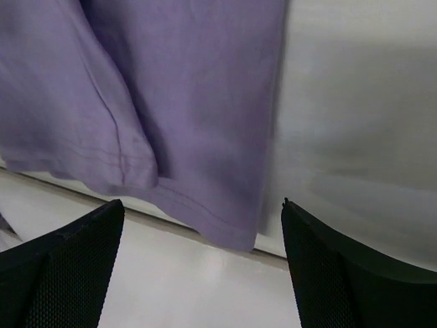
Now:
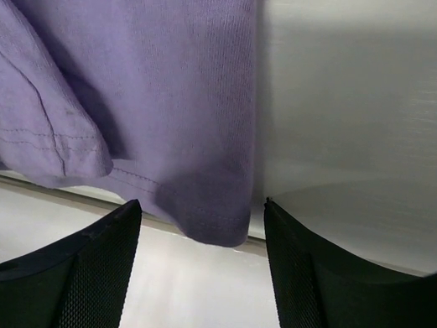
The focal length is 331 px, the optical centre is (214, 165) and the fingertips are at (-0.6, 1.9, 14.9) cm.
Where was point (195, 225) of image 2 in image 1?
[214, 233]
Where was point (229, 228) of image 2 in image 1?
[242, 236]
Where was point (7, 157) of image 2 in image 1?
[78, 167]
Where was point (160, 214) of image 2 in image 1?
[189, 223]
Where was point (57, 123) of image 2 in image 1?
[125, 147]
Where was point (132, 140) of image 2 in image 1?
[176, 164]
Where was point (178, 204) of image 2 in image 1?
[203, 215]
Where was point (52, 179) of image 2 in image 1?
[109, 188]
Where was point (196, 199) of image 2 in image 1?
[217, 211]
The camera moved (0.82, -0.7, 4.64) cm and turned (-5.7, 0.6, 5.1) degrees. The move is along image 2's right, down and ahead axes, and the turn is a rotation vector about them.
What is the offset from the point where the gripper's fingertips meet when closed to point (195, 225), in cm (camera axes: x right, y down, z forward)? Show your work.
In image 1: (214, 233)
Lens distortion: small
Corrected for the turn = (214, 233) rotated by (5.7, -0.6, -5.1) degrees = (215, 199)
Shift in y = 199 - 225 = -26 px
Pixels from centre = 199 - 165 = 34 px
Depth = (focal length · move down - pixels from centre · move ahead) / shift = (331 · (-0.7) - 34 · 4.64) / (-26) = (-231.7 - 157.76) / (-26) = -389.46 / (-26) = 15.0 cm
Right of the camera = (x - centre x) · depth / focal length = (195 - 214) · 15.0 / 331 = -0.9 cm
Down from the camera = (y - centre y) · depth / focal length = (225 - 165) · 15.0 / 331 = 2.7 cm
From the fingertips = (right, down, depth) - fingertips = (-0.9, 2.7, 15.0) - (-0.6, 1.9, 14.9) = (-0.3, 0.8, 0.1) cm
If I closed now, would that point be between the fingertips? yes
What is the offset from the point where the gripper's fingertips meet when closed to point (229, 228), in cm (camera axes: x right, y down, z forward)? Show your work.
In image 1: (242, 236)
Lens distortion: small
Corrected for the turn = (242, 236) rotated by (5.7, -0.6, -5.1) degrees = (243, 200)
Shift in y = 200 - 228 = -28 px
Pixels from centre = 200 - 165 = 35 px
Depth = (focal length · move down - pixels from centre · move ahead) / shift = (331 · (-0.7) - 35 · 4.64) / (-28) = (-231.7 - 162.4) / (-28) = -394.1 / (-28) = 14.1 cm
Right of the camera = (x - centre x) · depth / focal length = (229 - 214) · 14.1 / 331 = 0.6 cm
Down from the camera = (y - centre y) · depth / focal length = (228 - 165) · 14.1 / 331 = 2.7 cm
From the fingertips = (right, down, depth) - fingertips = (0.6, 2.7, 14.1) - (-0.6, 1.9, 14.9) = (1.2, 0.8, -0.8) cm
If I closed now, would that point be between the fingertips? yes
